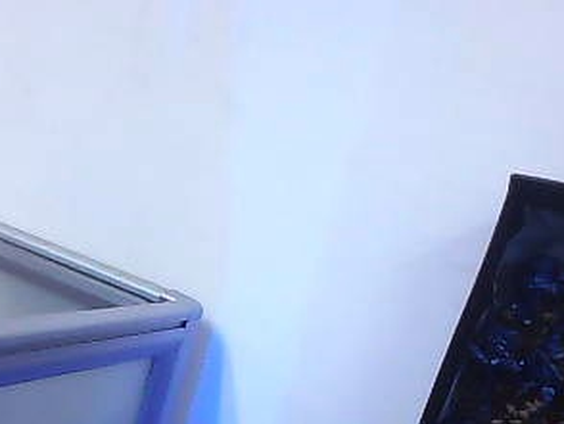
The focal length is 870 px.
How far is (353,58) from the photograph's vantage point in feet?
2.89

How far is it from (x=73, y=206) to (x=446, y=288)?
1.467 ft

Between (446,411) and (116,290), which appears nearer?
(446,411)

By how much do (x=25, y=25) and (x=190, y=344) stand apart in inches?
16.84

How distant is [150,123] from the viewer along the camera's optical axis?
0.98m

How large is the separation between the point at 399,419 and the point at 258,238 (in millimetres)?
239

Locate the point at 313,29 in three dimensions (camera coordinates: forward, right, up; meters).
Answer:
(0.900, 0.033, 0.182)

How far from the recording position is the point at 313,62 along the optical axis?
0.90 metres

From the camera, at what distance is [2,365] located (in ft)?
2.19

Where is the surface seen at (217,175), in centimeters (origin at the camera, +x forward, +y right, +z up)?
(94.4, -6.8, 3.8)

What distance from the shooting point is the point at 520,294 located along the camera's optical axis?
0.74 metres

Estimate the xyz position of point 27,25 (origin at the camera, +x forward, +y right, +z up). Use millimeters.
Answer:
(1055, -289, 210)

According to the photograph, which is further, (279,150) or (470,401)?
(279,150)

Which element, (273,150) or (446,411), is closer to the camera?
(446,411)

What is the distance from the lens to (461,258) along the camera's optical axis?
2.707ft

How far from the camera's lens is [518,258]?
75.1 cm

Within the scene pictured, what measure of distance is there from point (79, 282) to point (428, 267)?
14.86 inches

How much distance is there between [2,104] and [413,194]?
51.5 cm

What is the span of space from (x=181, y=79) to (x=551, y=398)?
51.5 centimetres

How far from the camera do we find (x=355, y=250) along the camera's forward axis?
87.1cm

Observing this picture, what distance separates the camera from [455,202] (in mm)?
829
